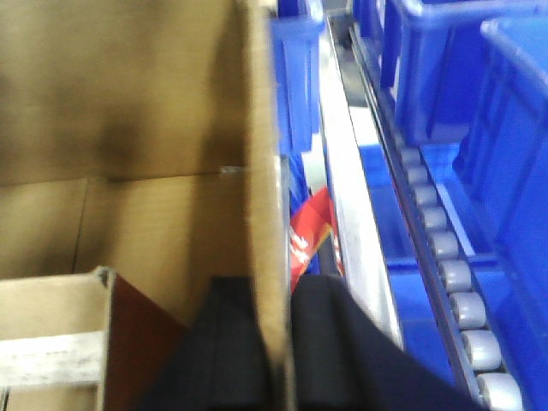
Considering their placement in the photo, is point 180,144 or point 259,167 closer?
point 259,167

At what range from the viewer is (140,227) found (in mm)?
330

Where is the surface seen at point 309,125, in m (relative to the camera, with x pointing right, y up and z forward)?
(0.044, 0.084, 0.528)

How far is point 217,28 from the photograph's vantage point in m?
0.25

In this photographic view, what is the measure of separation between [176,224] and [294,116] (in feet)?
0.75

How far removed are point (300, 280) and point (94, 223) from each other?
269 mm

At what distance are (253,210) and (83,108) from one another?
23.5 cm

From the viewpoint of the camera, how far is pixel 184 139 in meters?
0.32

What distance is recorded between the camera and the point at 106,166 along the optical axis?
0.34 metres

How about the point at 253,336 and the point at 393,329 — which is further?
the point at 393,329

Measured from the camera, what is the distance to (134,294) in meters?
0.21

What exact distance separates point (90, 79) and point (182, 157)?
3.61 inches

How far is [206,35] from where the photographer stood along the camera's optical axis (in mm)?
249

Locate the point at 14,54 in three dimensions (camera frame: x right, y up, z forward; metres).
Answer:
(-0.151, 0.081, 0.249)

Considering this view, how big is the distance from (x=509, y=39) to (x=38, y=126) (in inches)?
14.71

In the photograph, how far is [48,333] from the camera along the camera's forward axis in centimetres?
22.1

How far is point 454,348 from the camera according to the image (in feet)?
1.19

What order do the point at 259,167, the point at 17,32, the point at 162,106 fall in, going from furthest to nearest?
the point at 162,106, the point at 17,32, the point at 259,167

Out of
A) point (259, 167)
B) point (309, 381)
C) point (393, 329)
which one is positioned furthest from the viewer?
point (393, 329)

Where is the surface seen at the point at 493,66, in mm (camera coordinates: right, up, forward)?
(200, 116, 391)

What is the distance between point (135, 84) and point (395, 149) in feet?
1.21

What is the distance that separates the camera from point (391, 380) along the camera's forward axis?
0.227ft

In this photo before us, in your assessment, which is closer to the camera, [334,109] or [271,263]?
[271,263]
